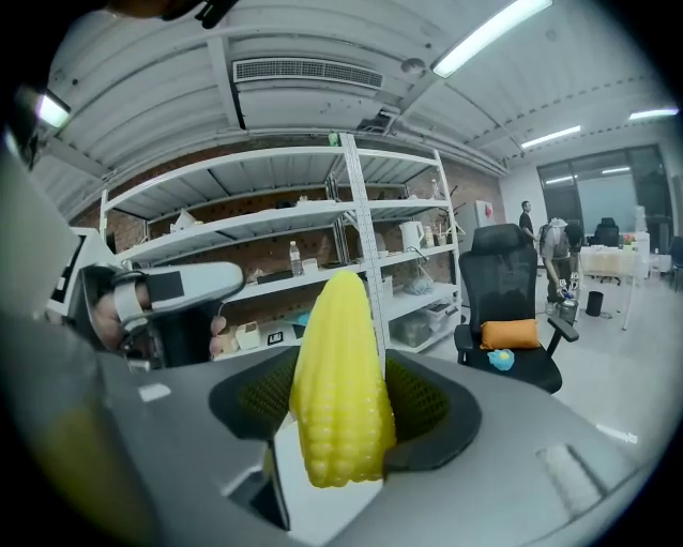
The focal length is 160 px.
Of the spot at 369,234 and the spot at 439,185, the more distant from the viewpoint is the spot at 439,185.
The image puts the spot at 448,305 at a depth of one hundred thirty-one centimetres.
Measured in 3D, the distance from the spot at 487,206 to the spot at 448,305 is one hundred fifty-seven centimetres.
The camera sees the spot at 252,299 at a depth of one hundred forty-two centimetres.
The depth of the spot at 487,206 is one hundred sixty-one centimetres.
